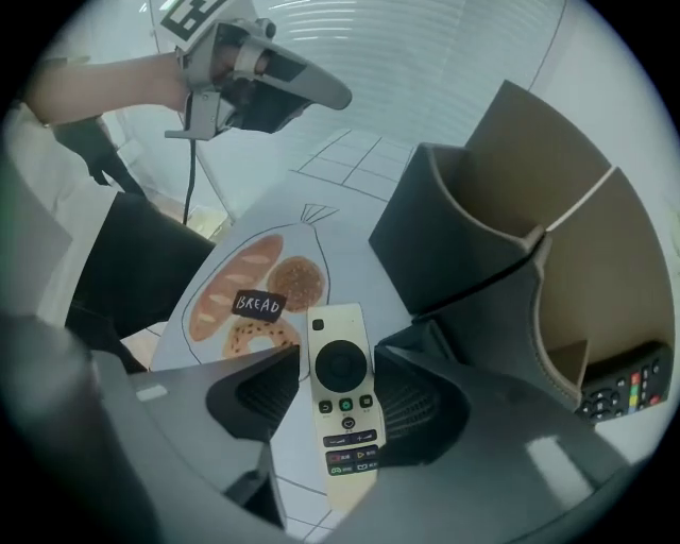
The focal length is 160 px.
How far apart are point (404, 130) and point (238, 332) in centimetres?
46.3

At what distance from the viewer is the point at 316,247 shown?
155 millimetres

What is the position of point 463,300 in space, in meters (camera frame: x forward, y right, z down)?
(0.080, 0.074, 0.018)

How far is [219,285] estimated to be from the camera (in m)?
0.133

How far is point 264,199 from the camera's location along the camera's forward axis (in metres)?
0.181

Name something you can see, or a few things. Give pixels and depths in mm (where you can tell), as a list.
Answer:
- container [469, 235]: 69 mm
- dark remote [621, 392]
- bread-printed mat [247, 296]: 130 mm
- remote control [342, 366]: 98 mm
- table [356, 197]: 188 mm

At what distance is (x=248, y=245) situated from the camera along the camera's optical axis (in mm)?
152

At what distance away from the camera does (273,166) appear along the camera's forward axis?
0.495 metres

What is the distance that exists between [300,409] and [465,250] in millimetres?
154

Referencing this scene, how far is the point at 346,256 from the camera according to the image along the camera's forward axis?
15.2 centimetres

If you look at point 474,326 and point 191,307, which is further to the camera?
point 191,307

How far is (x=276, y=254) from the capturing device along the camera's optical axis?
0.149 m

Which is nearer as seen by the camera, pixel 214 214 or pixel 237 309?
pixel 237 309

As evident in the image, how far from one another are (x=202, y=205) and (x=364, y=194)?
4.408 ft

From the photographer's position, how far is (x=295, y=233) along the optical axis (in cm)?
16.1

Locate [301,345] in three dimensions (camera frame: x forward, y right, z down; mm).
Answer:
(118, -30, 60)

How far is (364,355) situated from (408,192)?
114mm

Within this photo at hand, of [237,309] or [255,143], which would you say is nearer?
[237,309]
